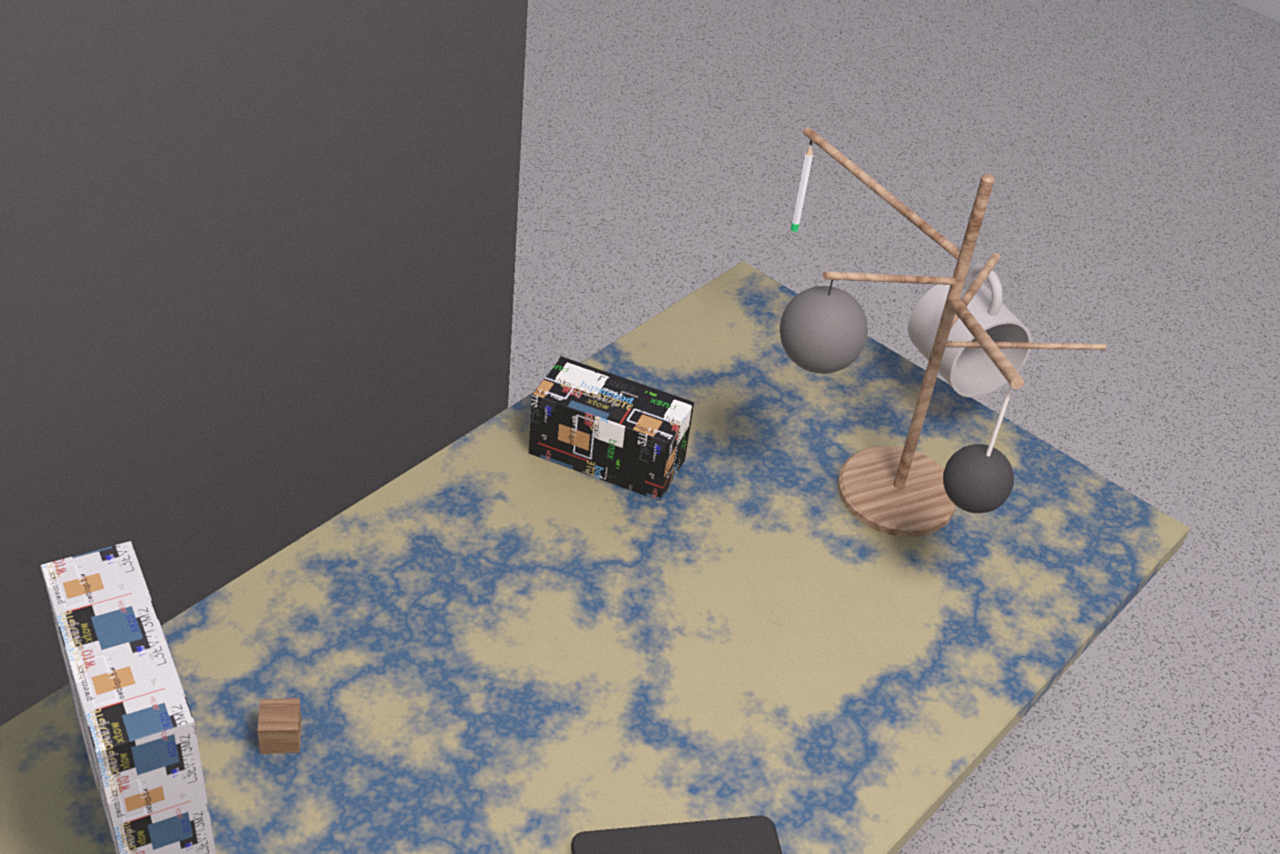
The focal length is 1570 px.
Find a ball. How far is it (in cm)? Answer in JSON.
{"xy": [978, 479], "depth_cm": 125.0}
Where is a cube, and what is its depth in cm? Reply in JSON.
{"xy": [279, 726], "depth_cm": 120.2}
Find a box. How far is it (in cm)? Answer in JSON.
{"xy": [610, 427], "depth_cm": 142.6}
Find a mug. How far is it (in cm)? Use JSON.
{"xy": [972, 361], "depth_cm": 154.2}
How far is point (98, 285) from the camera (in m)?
1.54
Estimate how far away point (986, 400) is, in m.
2.56
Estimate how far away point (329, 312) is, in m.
1.83
